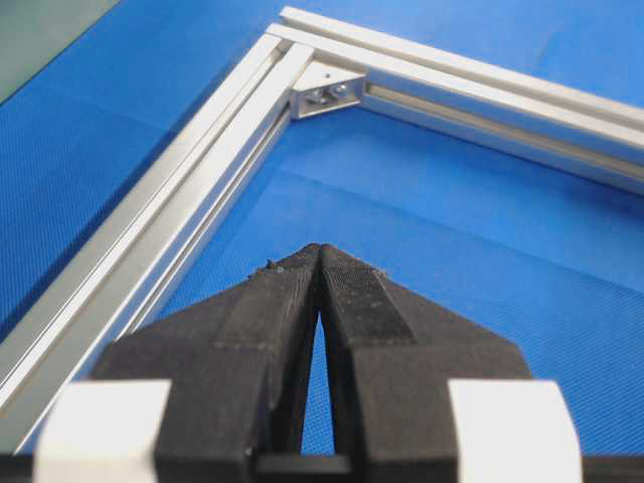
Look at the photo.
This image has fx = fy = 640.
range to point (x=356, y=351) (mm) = 78
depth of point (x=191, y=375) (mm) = 73
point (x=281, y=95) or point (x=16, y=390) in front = point (x=16, y=390)
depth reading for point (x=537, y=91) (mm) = 284
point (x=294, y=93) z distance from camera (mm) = 301
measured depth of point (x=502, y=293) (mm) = 248
